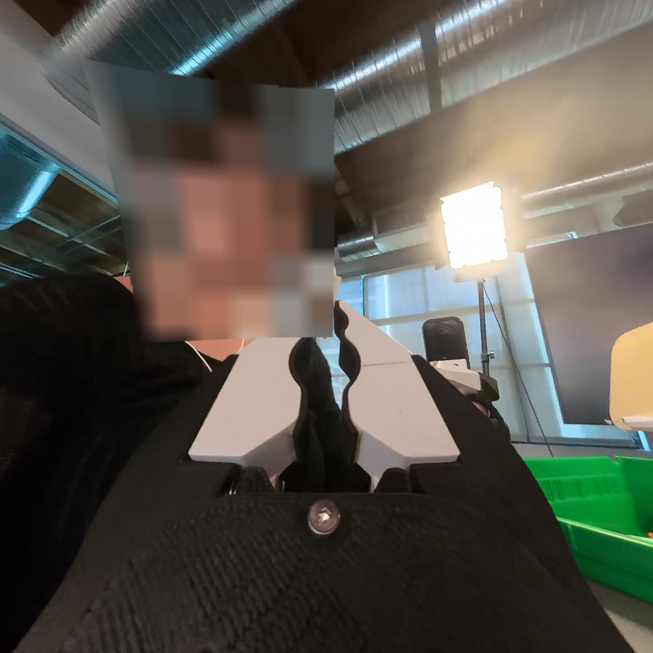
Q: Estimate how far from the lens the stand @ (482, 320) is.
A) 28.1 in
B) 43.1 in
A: B
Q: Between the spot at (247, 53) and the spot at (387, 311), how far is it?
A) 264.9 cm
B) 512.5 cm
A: A
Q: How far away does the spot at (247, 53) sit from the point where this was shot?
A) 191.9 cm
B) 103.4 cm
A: A
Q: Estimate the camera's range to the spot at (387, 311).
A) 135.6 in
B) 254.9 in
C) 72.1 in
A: A
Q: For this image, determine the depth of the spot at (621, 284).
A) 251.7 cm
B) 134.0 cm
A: B
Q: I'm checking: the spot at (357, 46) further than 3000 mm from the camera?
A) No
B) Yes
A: A
